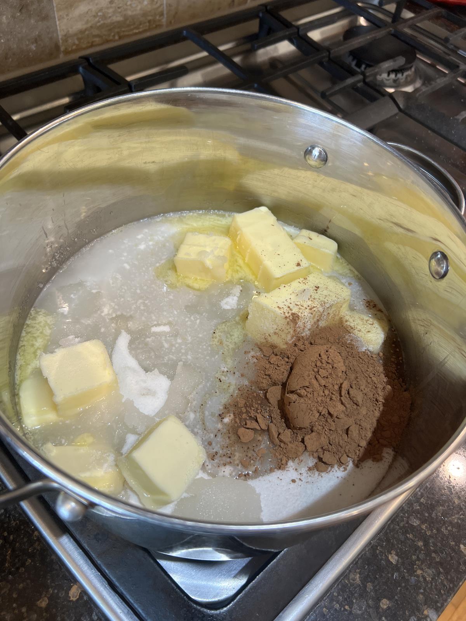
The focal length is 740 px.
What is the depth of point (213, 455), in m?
0.478
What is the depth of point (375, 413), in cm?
49.4
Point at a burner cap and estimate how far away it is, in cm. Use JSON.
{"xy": [379, 49], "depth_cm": 65.1}
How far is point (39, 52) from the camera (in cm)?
56.5
